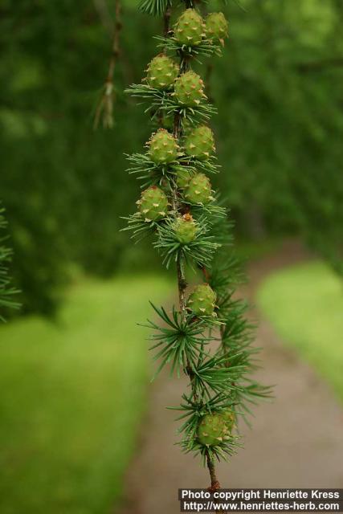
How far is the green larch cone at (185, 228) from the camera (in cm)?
84.2
